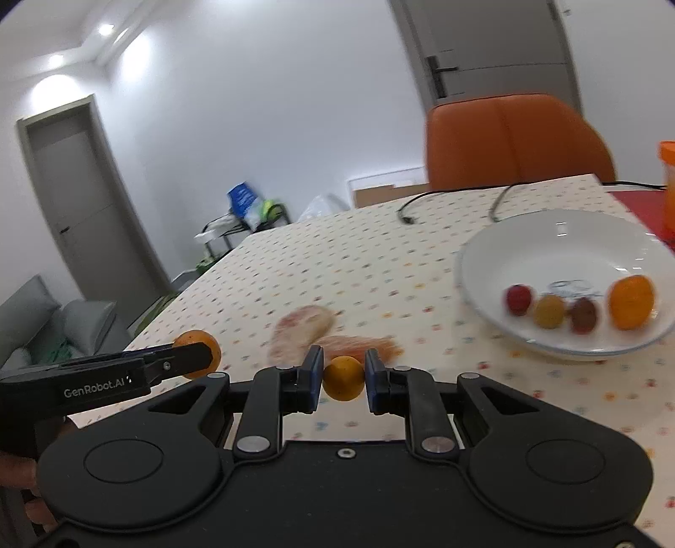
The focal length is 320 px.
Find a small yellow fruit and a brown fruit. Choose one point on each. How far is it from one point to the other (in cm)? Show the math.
Small yellow fruit: at (344, 377), depth ≈ 11.8 cm
Brown fruit: at (583, 314), depth ≈ 17.8 cm
Gap in the image plane ≈ 17.0 cm
Depth gap = 17.8 − 11.8 = 6.0 cm
Straight-line distance = √(gap in the image plane² + depth gap²) = √(17.0² + 6.0²) = 18.0 cm
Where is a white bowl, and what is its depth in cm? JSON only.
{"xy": [527, 248], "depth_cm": 28.0}
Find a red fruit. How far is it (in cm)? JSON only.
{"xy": [518, 299], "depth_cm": 21.8}
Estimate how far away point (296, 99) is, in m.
1.642
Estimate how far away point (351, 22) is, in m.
1.299
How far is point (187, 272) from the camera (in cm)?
272.7
